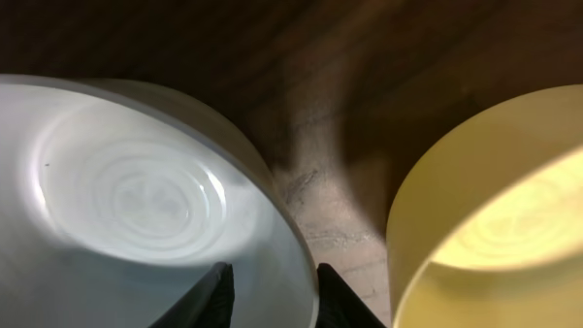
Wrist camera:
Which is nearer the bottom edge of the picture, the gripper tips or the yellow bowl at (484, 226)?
the gripper tips
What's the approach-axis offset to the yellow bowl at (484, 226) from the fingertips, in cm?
3.2 cm
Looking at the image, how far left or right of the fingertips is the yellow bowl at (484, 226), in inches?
3.3 in to the right
